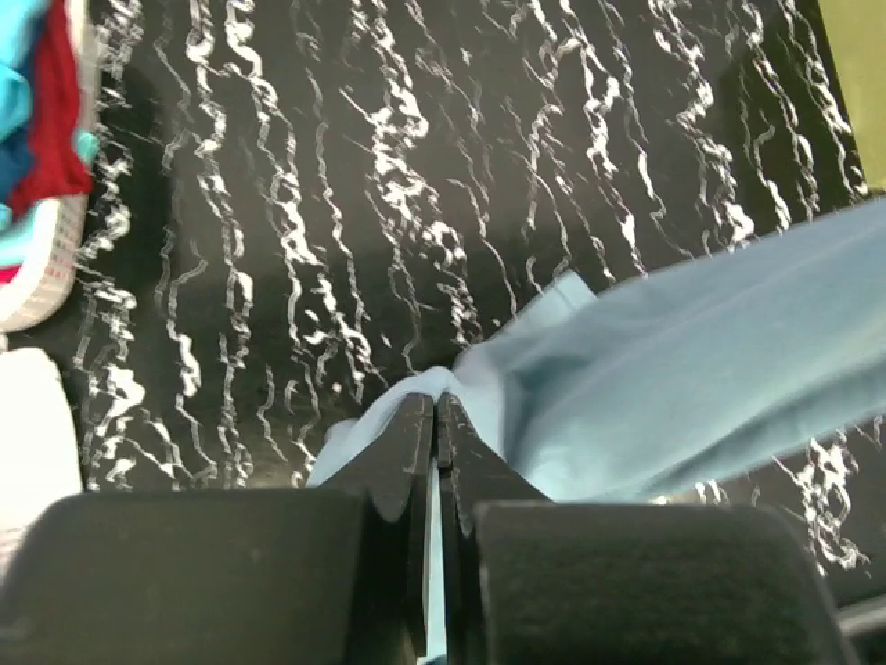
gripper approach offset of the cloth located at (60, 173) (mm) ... 239
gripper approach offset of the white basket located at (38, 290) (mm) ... 191
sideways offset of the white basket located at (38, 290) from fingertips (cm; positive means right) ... -29.3
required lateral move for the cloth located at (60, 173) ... left
